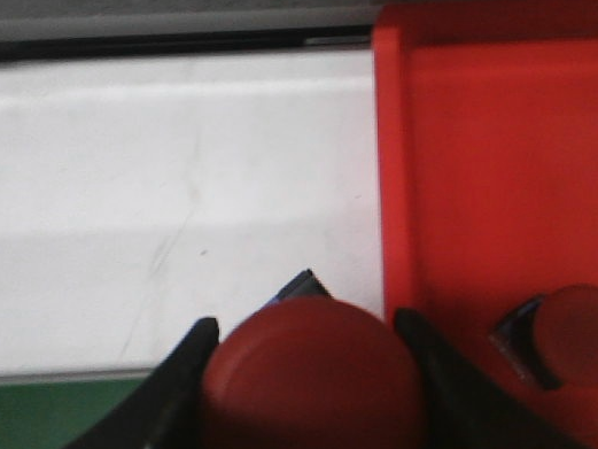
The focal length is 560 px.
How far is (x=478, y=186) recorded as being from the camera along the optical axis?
308 millimetres

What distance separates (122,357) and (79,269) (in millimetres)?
54

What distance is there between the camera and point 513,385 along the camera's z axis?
28.3cm

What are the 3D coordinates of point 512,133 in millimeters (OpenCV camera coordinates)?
(119, -51, 314)

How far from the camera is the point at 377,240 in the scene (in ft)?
1.003

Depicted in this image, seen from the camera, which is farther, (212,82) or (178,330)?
(212,82)

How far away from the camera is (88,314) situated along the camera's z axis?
11.96 inches

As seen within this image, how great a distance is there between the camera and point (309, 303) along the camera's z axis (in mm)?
91

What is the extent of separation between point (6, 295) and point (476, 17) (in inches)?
11.45

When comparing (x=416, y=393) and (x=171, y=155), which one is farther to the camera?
(x=171, y=155)

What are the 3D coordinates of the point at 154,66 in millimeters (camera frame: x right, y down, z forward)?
(-86, -95, 336)

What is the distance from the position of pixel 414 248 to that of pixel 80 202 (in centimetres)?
18.6

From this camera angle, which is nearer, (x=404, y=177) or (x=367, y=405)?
(x=367, y=405)

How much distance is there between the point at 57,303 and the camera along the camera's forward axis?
0.306 meters

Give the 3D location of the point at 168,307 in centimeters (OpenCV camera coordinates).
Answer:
(-6.9, 4.4, 30.3)

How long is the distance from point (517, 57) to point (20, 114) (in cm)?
29.1

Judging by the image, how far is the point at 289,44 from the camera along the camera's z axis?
0.336 m

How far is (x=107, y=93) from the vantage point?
333 millimetres

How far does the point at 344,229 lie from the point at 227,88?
10.8cm

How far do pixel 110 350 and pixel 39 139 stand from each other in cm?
13.0

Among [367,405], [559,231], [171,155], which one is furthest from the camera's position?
[171,155]

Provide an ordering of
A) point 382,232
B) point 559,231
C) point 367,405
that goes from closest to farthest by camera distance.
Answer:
point 367,405, point 382,232, point 559,231

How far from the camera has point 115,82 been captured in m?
0.335
